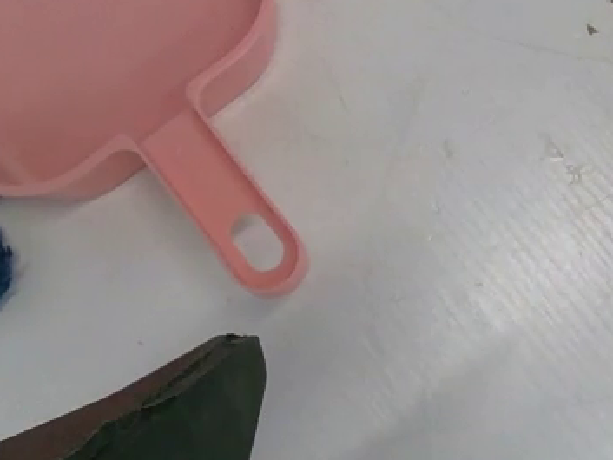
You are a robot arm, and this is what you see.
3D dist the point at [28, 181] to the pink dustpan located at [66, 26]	6.5 cm.
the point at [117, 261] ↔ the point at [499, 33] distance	18.1 cm.
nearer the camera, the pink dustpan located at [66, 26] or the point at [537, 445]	The point at [537, 445].
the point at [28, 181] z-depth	33.0 cm.
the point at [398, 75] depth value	31.4 cm.
